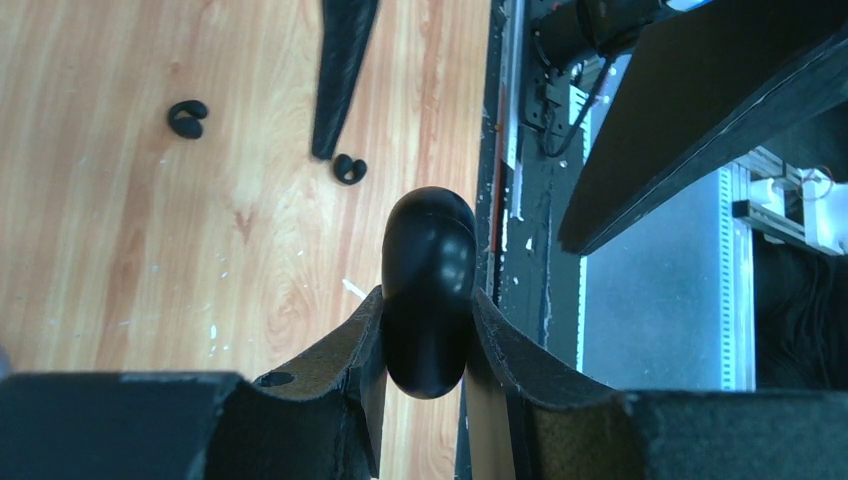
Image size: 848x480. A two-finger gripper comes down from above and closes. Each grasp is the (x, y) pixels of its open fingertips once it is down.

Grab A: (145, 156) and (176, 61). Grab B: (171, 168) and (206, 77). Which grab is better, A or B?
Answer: B

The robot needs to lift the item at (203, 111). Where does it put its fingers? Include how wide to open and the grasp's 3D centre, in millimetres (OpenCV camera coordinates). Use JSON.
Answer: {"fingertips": [[171, 165], [204, 78]], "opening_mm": 66, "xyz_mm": [-162, -82, 285]}

